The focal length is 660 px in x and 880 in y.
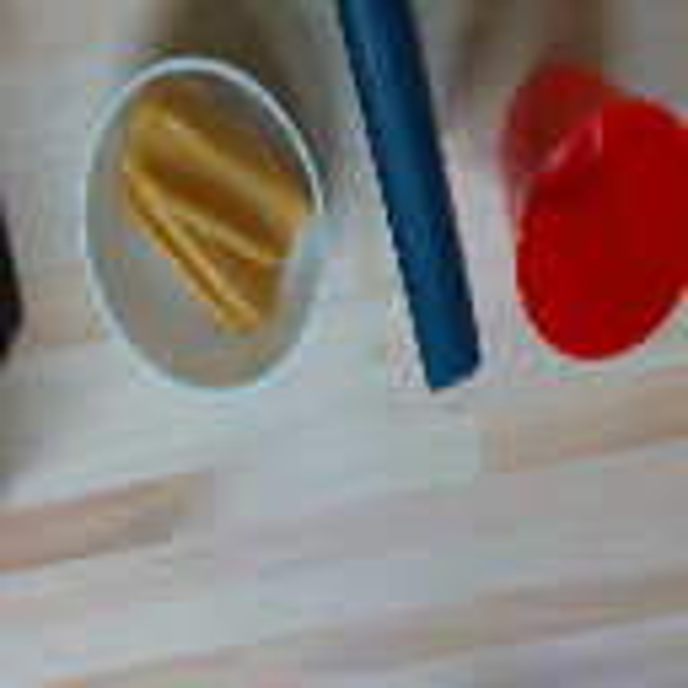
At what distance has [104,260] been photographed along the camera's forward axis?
0.326 metres

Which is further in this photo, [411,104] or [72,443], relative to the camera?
[72,443]

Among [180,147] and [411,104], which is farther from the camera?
[180,147]

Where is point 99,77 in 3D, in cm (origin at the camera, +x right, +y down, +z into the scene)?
(-12.2, -9.9, 33.3)

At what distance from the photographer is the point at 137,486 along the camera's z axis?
400 millimetres

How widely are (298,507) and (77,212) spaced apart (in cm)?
17.8

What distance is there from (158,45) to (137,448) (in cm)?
17.1

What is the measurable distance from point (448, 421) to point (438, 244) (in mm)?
200

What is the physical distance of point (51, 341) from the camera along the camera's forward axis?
1.224 feet

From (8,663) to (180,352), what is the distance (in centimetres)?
23.3

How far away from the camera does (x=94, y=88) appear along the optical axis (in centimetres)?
33.5

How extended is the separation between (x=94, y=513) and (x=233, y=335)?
0.137 meters

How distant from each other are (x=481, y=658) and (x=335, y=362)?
18.8 cm

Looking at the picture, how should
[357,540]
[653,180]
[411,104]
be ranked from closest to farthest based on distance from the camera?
[411,104], [653,180], [357,540]

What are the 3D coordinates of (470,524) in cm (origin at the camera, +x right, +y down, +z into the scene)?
(7.7, 8.4, 41.0)

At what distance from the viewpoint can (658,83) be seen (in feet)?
1.104

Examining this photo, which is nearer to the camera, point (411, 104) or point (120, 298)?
point (411, 104)

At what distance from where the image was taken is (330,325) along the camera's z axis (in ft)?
1.217

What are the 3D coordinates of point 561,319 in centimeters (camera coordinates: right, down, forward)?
(9.4, -0.7, 29.0)

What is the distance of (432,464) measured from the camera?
0.397 m

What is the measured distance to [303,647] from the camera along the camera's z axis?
0.439 meters

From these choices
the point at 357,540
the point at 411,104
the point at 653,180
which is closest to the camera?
the point at 411,104

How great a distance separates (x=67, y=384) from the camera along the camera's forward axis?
0.380 metres
